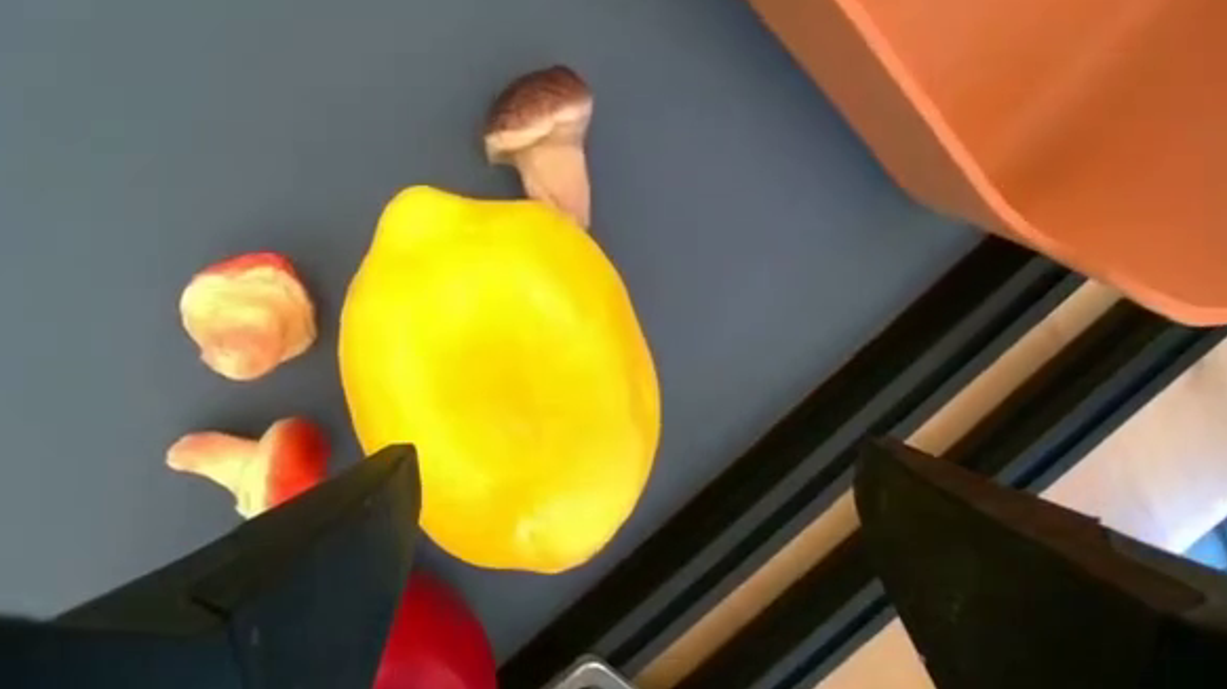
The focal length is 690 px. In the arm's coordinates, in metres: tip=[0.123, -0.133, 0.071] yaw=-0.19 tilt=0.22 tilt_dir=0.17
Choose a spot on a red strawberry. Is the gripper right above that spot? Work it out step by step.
Red strawberry: at (424, 660)
Where the gripper would land: (590, 422)
Offset right in the picture ≈ -0.035 m
Offset up in the picture ≈ -0.059 m
Picture right, in the arm's axes = (cos(yaw), sin(yaw)) = (cos(-0.19), sin(-0.19)) = (0.982, -0.189)
Picture up, in the arm's axes = (-sin(yaw), cos(yaw)) = (0.189, 0.982)
Move = offset right × picture right + offset up × picture up = -0.035 × (0.982, -0.189) + (-0.059) × (0.189, 0.982) = (-0.046, -0.051) m
Target = tip + move = (0.123, -0.133) + (-0.046, -0.051) = (0.077, -0.184) m
Length of the move = √((-0.046)² + (-0.051)²) = 0.069 m
Lined up (within 0.02 m)? 0.069 ≥ 0.02, so no
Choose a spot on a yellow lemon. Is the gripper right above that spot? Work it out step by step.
Yellow lemon: at (500, 376)
Where the gripper would land: (590, 422)
Offset right in the picture ≈ -0.017 m
Offset up in the picture ≈ 0.009 m
Picture right, in the arm's axes = (cos(yaw), sin(yaw)) = (cos(-0.19), sin(-0.19)) = (0.982, -0.189)
Picture up, in the arm's axes = (-sin(yaw), cos(yaw)) = (0.189, 0.982)
Move = offset right × picture right + offset up × picture up = -0.017 × (0.982, -0.189) + 0.009 × (0.189, 0.982) = (-0.015, 0.012) m
Target = tip + move = (0.123, -0.133) + (-0.015, 0.012) = (0.108, -0.121) m
Length of the move = √((-0.015)² + 0.012²) = 0.019 m
Lined up (within 0.02 m)? 0.019 < 0.02, so yes
